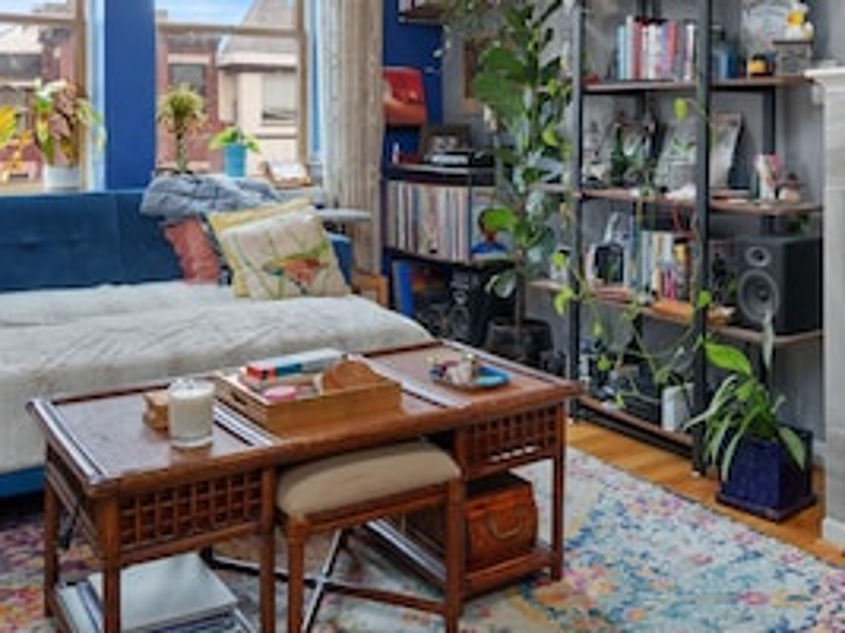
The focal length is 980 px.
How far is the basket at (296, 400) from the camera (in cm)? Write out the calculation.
Opposite edges: (221, 400), (400, 383)
Physical span ~ 38.5 cm
Span in the image = sqrt((400 - 221)**2 + (400 - 383)**2) = 180 px
Distance = focal length * physical span / span in the image = 980 * 38.5 / 180 = 209.6 cm
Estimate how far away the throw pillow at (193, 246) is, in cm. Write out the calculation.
Opposite edges: (181, 218), (208, 284)
Physical span ~ 28.4 cm
Span in the image = sqrt((208 - 181)**2 + (284 - 218)**2) = 71 px
Distance = focal length * physical span / span in the image = 980 * 28.4 / 71 = 392.0 cm
